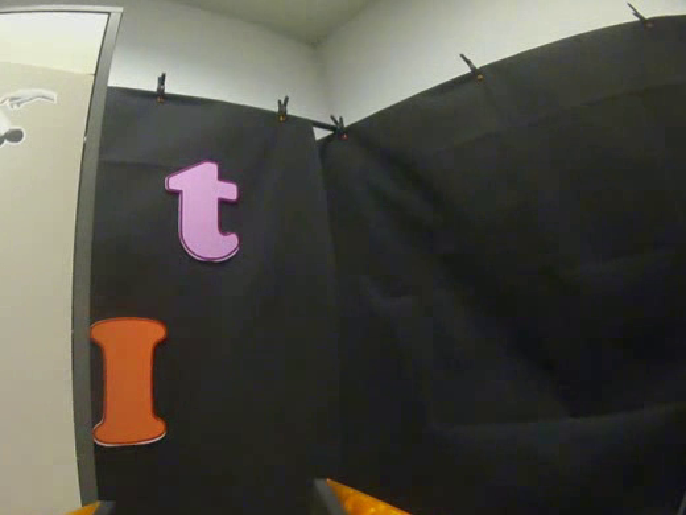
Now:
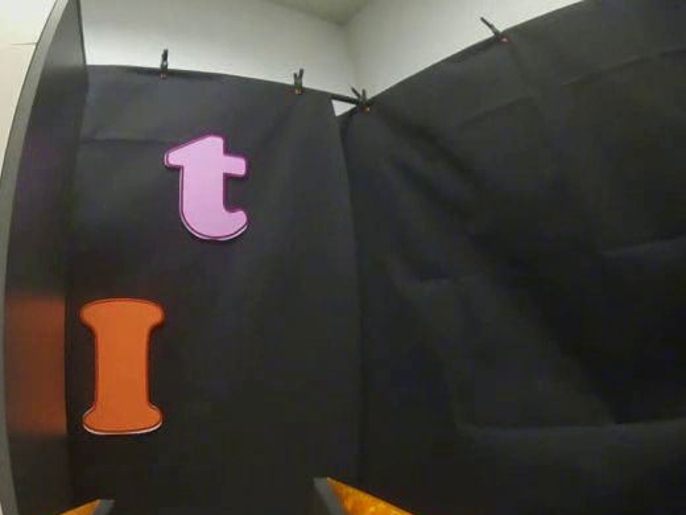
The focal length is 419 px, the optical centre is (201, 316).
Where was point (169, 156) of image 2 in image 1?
[169, 181]
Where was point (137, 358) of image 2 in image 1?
[142, 373]
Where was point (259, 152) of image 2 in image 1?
[248, 177]
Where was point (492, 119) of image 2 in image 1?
[465, 152]
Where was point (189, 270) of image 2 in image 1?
[187, 289]
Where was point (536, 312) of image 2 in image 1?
[501, 323]
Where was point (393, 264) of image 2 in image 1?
[369, 282]
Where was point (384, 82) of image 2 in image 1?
[360, 111]
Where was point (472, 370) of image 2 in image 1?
[444, 375]
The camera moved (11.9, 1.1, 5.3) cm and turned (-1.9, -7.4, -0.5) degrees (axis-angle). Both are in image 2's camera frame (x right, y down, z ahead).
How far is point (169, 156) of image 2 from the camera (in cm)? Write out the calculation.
In image 1: (169, 181)
Lens distortion: too large to triangulate
Depth ≈ 91.5 cm
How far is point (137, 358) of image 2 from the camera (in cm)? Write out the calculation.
In image 1: (142, 373)
Lens distortion: too large to triangulate
Depth ≈ 81.5 cm
